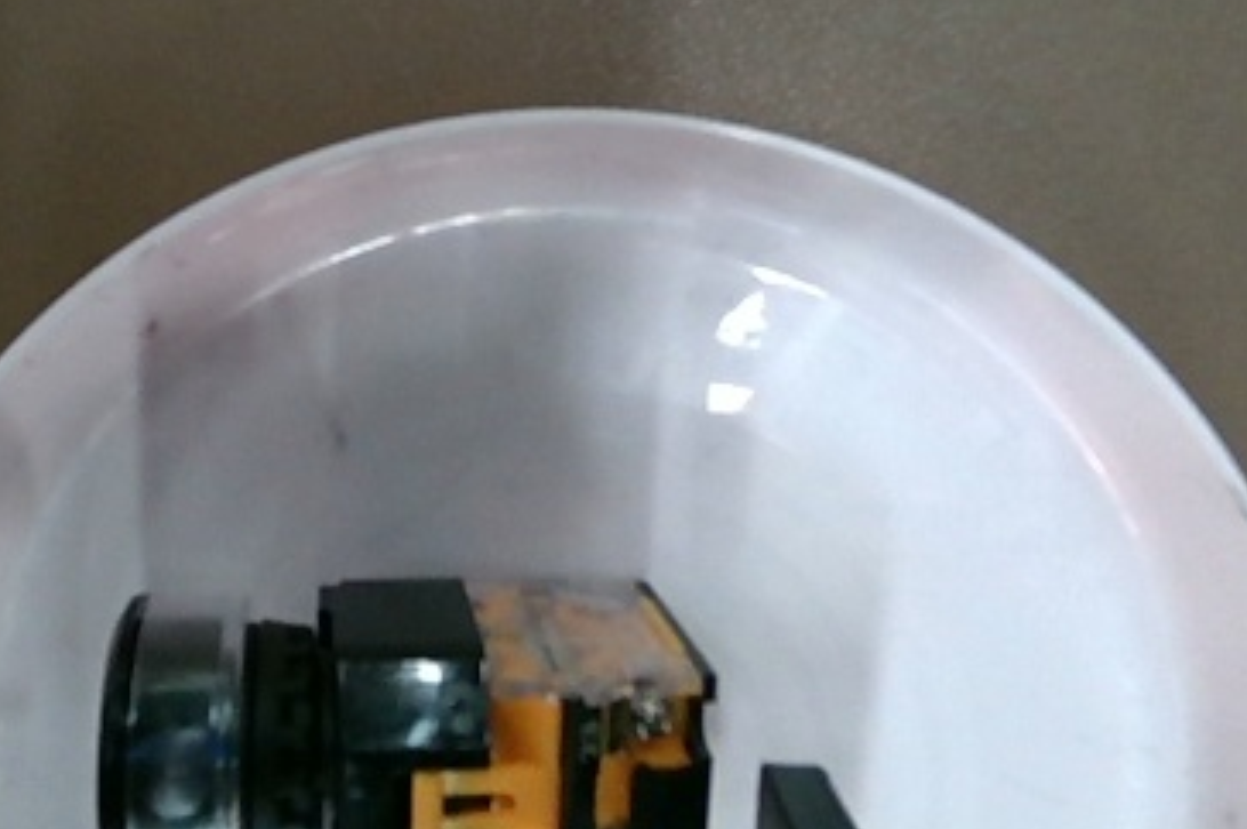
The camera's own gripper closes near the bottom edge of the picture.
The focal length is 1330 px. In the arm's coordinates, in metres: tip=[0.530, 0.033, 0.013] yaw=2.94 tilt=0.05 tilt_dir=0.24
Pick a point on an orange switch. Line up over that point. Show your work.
Orange switch: pixel (409, 745)
Spot straight below the gripper: (380, 796)
Gap right in the picture ≈ 0.005 m
Gap up in the picture ≈ 0.015 m
Picture right, in the arm's axes = (cos(yaw), sin(yaw)) = (cos(2.94), sin(2.94)) = (-0.980, 0.200)
Picture up, in the arm's axes = (-sin(yaw), cos(yaw)) = (-0.200, -0.980)
Move = gap right × picture right + gap up × picture up = 0.005 × (-0.980, 0.200) + 0.015 × (-0.200, -0.980) = (-0.008, -0.014) m
Target = tip + move = (0.530, 0.033) + (-0.008, -0.014) = (0.522, 0.019) m
Length of the move = √((-0.008)² + (-0.014)²) = 0.016 m
Lined up to begin with (within 0.02 m)? 0.016 < 0.02, so yes
